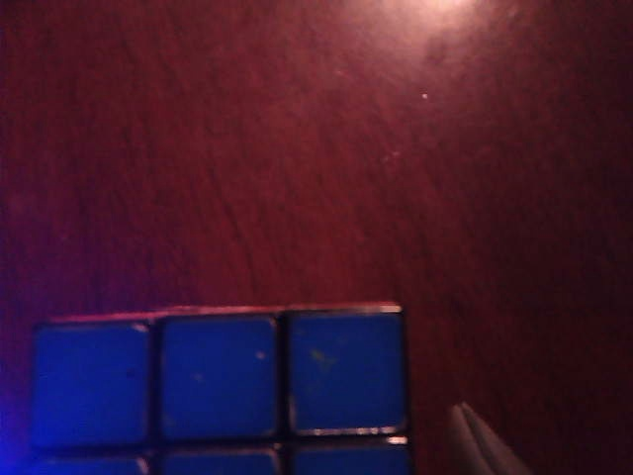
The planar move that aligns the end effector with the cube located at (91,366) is 2.5 centimetres to the left and 3.1 centimetres up.
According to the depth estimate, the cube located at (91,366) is 6.6 centimetres from the camera.
